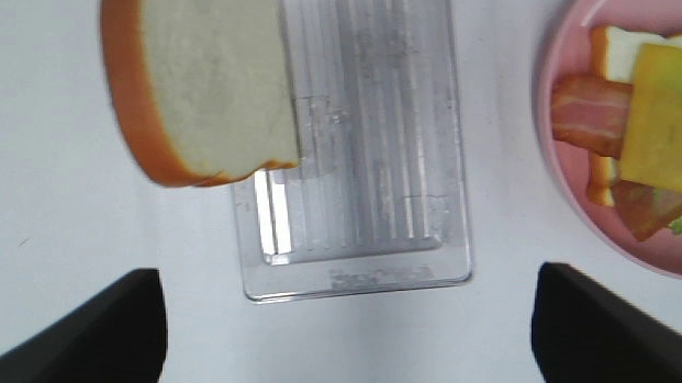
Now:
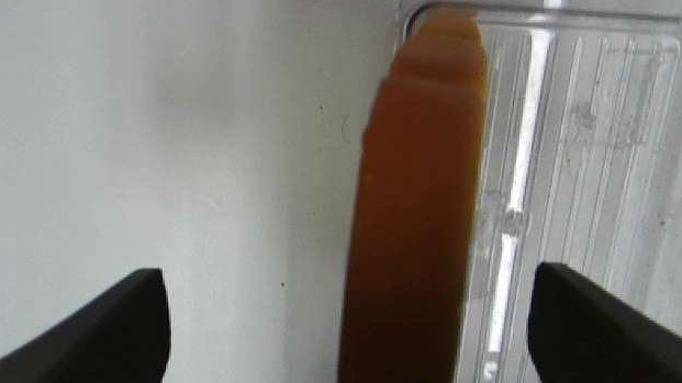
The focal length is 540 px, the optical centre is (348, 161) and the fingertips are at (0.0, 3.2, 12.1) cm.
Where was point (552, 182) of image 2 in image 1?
[358, 84]
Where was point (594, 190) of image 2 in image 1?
[390, 86]
